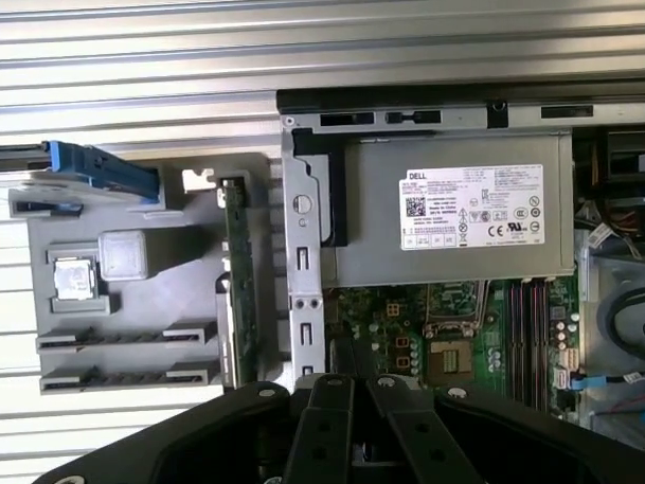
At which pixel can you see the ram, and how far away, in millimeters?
(236,269), 309 millimeters

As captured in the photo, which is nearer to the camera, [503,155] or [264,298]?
[503,155]

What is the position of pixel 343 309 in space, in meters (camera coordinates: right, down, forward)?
(0.019, 0.059, 0.367)

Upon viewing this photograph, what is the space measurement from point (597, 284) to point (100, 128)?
0.47 meters

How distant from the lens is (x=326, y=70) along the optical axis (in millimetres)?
368

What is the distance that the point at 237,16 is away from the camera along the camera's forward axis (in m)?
0.36

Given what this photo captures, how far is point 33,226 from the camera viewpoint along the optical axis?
365mm

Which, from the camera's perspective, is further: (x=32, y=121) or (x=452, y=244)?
(x=32, y=121)

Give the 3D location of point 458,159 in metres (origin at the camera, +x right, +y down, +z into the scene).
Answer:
(0.072, -0.044, 0.222)

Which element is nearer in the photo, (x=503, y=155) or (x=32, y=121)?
(x=503, y=155)

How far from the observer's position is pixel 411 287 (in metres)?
0.37

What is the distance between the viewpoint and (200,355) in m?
0.37

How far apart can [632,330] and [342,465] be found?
0.42 meters

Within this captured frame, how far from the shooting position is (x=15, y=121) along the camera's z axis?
0.37m

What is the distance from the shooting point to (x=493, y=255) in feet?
0.74

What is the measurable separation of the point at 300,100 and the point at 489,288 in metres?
0.25

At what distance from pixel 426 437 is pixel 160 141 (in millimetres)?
353

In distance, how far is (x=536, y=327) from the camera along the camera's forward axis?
0.37 m

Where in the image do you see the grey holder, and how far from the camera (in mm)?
(173,290), 369 mm
